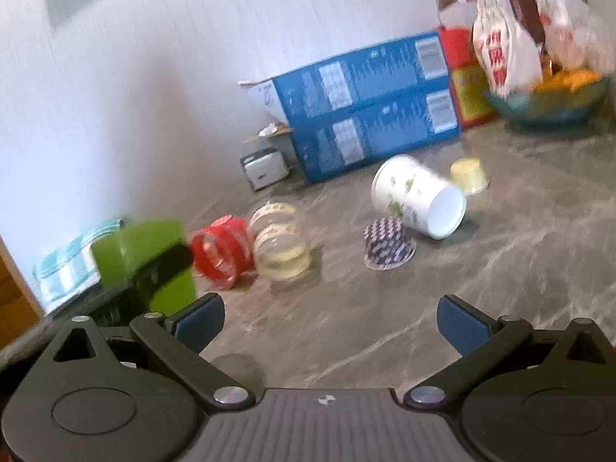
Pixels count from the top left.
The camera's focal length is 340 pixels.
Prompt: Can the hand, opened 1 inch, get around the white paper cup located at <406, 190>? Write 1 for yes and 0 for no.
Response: 0

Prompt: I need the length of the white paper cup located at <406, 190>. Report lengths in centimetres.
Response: 9.7 centimetres.

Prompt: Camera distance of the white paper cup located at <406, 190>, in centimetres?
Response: 30.4 centimetres.

